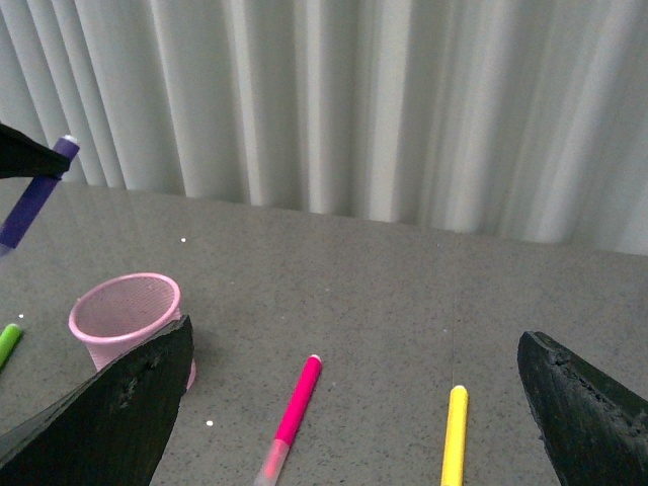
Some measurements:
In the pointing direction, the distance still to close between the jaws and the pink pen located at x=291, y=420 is 14.8 cm.
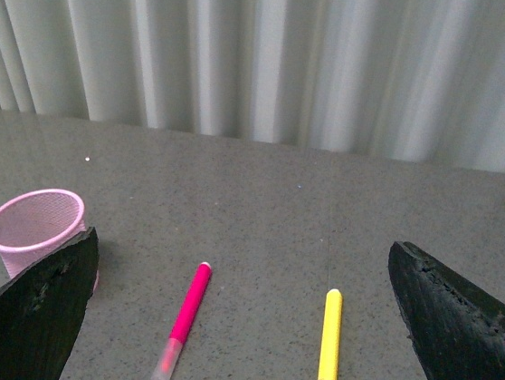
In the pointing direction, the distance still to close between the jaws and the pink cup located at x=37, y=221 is 22.8 cm.
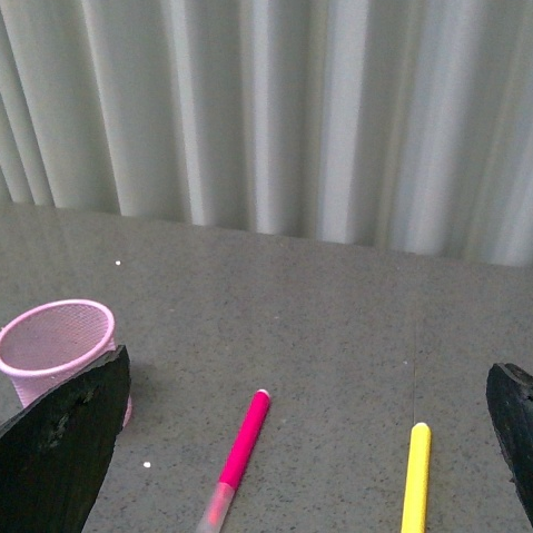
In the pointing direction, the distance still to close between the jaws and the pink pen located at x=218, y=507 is 11.3 cm.
